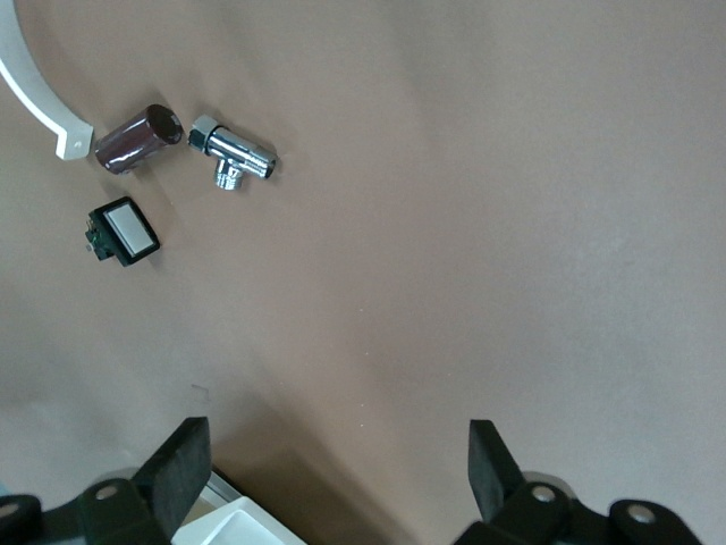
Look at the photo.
If this photo were rotated 90 degrees counterclockwise, would the chrome fitting be below or above the white curved clip?
above
If the image is rotated 180 degrees, which side of the chrome fitting does the white curved clip end up on: right or left?
right
